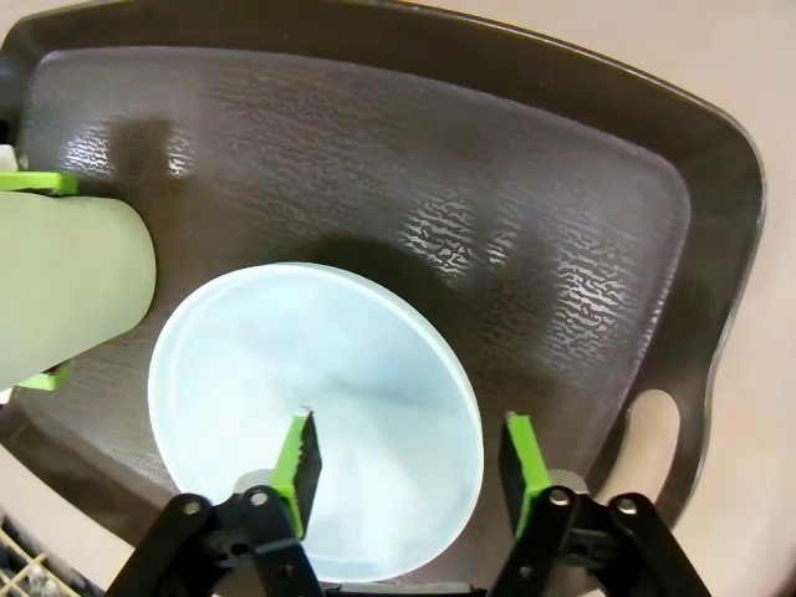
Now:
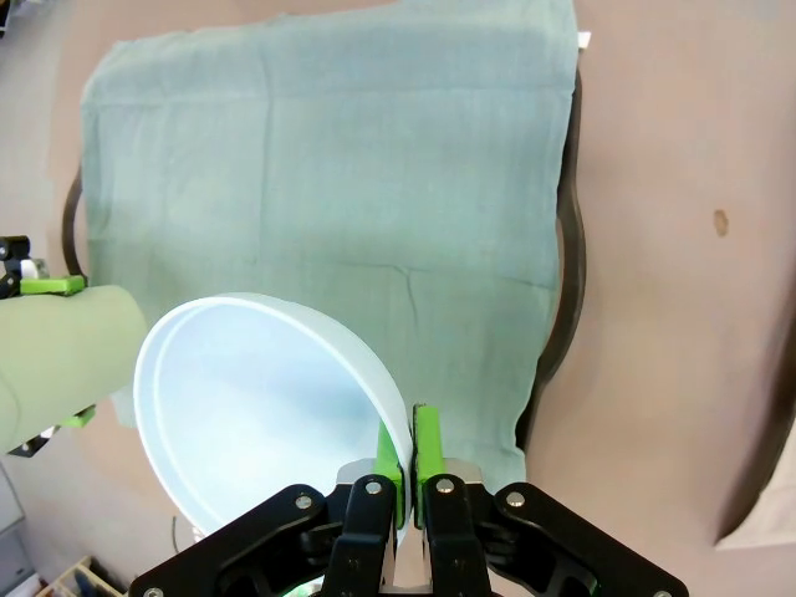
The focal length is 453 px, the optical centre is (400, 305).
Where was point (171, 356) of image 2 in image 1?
moved
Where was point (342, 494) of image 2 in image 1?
on the gripper
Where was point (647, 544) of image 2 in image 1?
out of view
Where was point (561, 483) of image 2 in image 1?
out of view
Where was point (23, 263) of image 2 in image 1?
moved
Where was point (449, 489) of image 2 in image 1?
on the gripper
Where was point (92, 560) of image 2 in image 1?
[5, 519]
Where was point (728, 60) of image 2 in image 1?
out of view
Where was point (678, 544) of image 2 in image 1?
out of view
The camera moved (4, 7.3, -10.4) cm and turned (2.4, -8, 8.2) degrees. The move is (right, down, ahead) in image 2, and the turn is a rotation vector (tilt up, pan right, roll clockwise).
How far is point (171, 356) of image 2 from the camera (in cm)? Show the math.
Match in image 1: it moved, so can't triangulate
Depth by eye ≈ 16.1 cm
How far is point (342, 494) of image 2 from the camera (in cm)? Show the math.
Match in image 1: it moves with the camera, so can't triangulate
Depth by eye ≈ 10.7 cm
